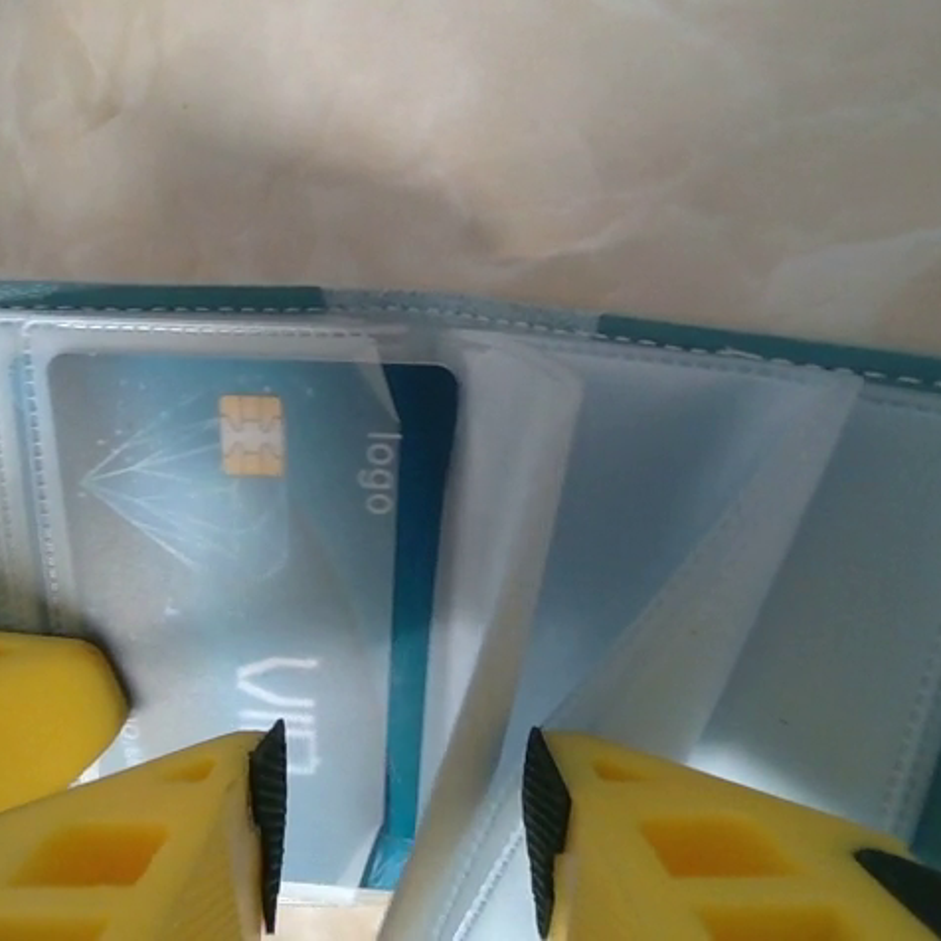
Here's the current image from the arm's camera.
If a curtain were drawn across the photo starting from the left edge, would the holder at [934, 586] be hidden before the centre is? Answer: No
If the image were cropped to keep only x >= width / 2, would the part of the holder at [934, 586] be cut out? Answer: No
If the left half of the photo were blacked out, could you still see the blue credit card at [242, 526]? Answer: No
